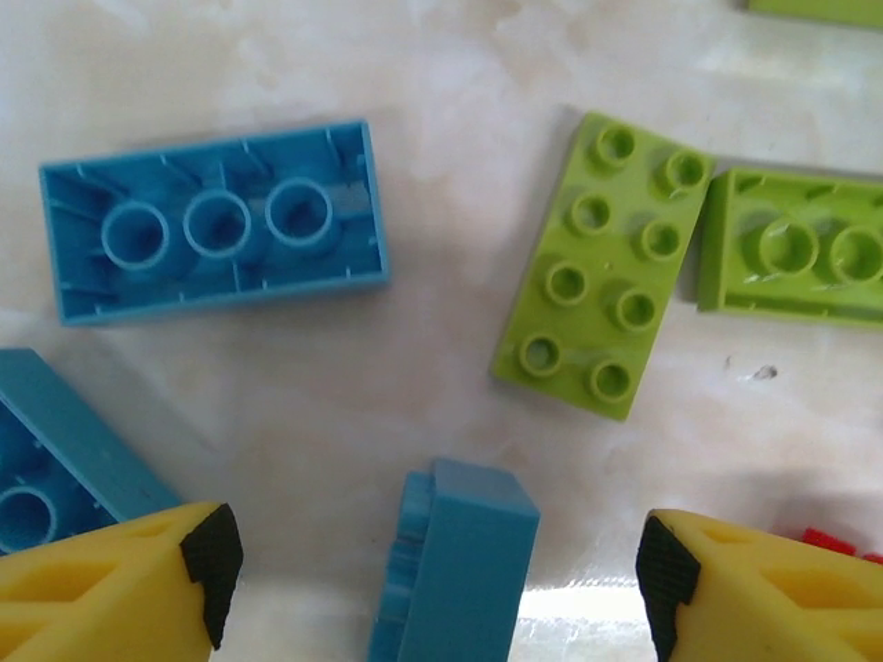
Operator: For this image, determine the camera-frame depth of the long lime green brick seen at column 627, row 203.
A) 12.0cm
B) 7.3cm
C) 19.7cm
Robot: A
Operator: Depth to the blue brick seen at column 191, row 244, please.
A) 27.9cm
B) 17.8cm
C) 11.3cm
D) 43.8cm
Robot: C
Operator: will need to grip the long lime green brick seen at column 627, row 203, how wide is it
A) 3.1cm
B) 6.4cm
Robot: A
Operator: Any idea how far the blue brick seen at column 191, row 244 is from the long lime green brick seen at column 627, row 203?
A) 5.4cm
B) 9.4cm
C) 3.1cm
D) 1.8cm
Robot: B
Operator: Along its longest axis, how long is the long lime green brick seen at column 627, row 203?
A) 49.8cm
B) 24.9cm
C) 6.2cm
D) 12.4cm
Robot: C
